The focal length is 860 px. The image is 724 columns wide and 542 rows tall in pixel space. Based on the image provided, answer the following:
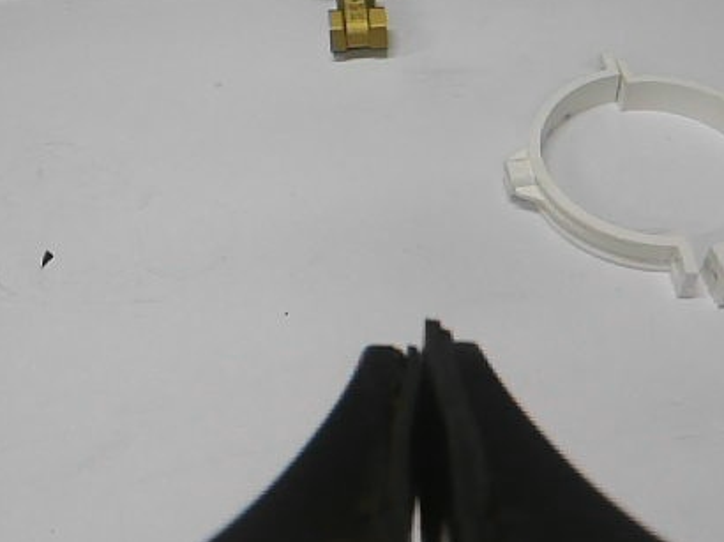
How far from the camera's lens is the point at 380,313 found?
0.399 metres

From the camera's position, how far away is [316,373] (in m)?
0.384

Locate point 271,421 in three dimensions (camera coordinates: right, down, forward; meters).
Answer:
(-0.038, 0.062, 0.373)

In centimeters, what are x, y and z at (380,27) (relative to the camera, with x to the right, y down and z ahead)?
(1.0, -13.9, 48.7)

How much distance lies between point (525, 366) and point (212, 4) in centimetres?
31.2

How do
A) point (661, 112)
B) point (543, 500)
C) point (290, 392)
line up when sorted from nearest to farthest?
1. point (543, 500)
2. point (290, 392)
3. point (661, 112)

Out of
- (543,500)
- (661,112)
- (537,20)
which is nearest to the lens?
(543,500)

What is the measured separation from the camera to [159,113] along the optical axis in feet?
1.598

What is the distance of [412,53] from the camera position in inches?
19.74

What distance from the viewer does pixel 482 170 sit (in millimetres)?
446

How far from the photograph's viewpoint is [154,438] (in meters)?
0.373

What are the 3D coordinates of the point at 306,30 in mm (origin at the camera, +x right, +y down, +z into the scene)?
(-34, -146, 519)

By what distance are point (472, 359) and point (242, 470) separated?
0.259 meters

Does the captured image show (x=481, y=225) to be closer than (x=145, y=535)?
No

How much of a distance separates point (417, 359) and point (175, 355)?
282mm

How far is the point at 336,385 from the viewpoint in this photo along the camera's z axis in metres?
0.382

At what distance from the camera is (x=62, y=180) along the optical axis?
46.2cm

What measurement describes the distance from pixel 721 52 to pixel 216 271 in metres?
0.310

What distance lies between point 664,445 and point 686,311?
0.067 m

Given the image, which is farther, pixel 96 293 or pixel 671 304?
pixel 96 293

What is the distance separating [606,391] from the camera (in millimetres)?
368

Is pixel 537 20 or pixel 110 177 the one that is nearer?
pixel 110 177

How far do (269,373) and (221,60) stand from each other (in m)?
0.212
